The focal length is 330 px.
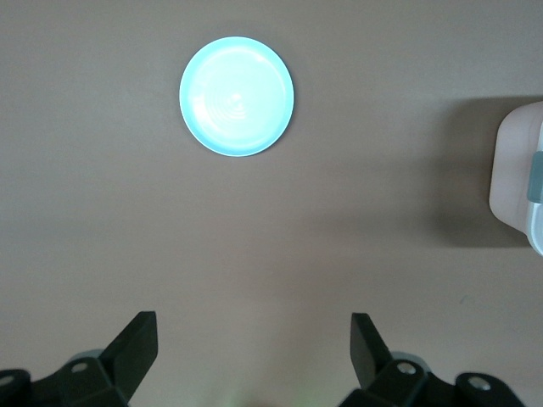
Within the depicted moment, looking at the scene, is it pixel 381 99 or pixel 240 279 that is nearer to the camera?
pixel 381 99

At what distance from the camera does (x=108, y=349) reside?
0.385ft

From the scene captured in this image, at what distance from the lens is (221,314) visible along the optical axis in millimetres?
633

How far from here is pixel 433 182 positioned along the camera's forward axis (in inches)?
22.19

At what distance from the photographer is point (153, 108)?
1.814 ft

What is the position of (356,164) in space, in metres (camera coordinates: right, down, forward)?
(0.141, -0.072, 0.562)

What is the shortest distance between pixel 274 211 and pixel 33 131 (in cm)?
44.3

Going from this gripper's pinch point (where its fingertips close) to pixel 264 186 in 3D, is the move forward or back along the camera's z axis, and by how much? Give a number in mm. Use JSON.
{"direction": "forward", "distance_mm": 411}

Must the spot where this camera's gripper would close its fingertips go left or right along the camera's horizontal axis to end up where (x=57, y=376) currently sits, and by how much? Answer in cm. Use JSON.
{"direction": "left", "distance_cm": 5.7}

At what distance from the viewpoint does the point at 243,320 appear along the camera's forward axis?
0.63m

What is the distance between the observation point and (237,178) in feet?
1.88

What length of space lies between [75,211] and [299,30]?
502 mm

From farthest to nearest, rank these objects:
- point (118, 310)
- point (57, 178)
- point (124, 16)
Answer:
point (118, 310), point (57, 178), point (124, 16)

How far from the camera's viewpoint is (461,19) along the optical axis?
507 millimetres

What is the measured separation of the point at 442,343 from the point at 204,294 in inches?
18.41

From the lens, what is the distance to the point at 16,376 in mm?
99

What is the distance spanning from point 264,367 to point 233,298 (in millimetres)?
162

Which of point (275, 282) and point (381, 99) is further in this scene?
point (275, 282)

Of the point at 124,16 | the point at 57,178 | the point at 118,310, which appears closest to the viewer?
the point at 124,16

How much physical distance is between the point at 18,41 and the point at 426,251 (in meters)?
0.78

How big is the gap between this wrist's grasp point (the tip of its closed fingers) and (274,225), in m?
0.43

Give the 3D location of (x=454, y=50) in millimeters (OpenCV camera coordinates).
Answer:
(286, -249, 517)

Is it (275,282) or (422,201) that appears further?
(275,282)

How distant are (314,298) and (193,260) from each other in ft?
0.78

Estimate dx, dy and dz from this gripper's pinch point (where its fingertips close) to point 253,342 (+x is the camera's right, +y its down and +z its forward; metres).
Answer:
(-0.031, 0.205, 0.480)

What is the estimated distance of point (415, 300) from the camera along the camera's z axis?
0.61 metres

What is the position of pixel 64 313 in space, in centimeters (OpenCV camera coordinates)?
(-41.6, 21.0, 64.5)
